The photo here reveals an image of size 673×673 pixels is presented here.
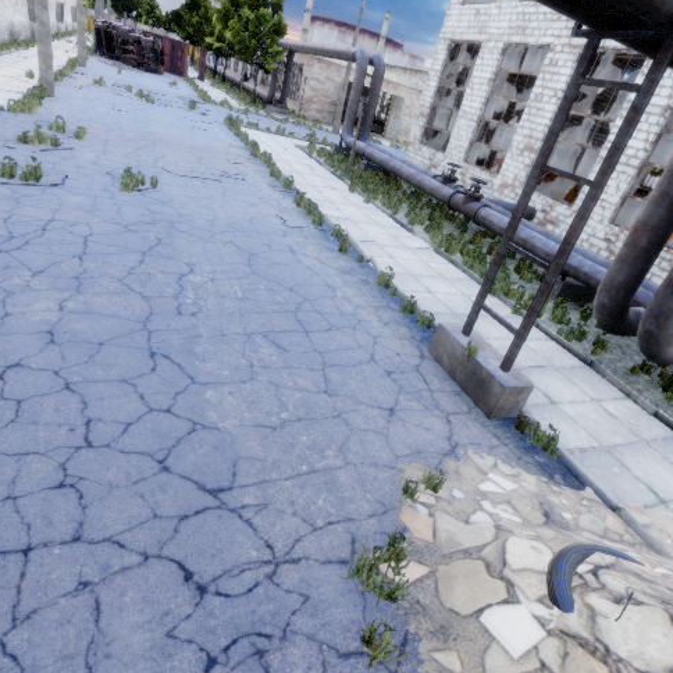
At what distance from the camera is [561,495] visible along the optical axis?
5.21 m

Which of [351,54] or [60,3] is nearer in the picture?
[351,54]

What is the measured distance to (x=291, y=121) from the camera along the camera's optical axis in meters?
35.5

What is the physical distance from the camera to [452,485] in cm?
493

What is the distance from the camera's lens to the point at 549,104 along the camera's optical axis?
1749 cm

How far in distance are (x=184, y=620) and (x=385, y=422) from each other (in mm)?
3204

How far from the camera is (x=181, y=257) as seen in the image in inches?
339

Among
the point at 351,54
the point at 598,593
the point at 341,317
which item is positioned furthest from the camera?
the point at 351,54

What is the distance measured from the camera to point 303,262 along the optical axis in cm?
997

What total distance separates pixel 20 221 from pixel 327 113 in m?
38.8

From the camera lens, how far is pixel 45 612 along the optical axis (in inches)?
121

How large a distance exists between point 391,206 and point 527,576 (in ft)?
47.7

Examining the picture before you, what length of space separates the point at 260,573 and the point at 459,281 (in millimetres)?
9349

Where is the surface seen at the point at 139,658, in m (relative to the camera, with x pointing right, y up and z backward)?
(-1.30, -2.14, -2.97)

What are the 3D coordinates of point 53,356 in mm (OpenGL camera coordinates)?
(-3317, -239, -5345)

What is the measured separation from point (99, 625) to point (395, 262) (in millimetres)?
9874

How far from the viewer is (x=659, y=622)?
2.97m

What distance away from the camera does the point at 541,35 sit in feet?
58.8

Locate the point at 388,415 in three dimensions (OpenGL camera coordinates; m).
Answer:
(0.70, -1.05, -5.89)

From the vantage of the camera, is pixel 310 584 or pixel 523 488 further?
pixel 523 488

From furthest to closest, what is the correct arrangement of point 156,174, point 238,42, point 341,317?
point 238,42 > point 156,174 > point 341,317

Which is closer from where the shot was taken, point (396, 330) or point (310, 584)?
point (310, 584)

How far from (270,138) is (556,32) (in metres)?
14.7
